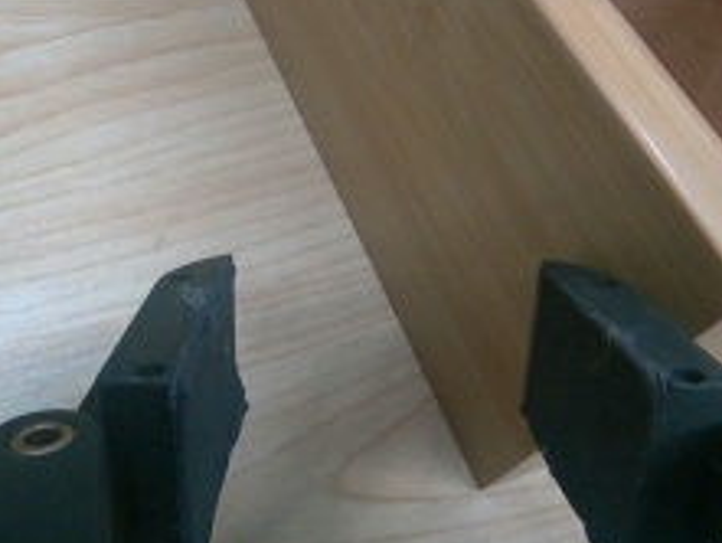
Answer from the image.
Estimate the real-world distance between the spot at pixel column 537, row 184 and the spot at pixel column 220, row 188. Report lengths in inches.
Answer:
3.1 in.
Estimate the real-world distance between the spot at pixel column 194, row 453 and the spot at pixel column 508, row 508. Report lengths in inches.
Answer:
3.1 in.
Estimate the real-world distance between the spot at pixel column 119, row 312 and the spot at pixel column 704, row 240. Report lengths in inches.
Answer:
4.1 in.
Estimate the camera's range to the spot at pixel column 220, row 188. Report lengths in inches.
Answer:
6.3 in.
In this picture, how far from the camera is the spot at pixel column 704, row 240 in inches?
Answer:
3.3 in.
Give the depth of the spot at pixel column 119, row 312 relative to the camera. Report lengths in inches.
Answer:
5.4 in.
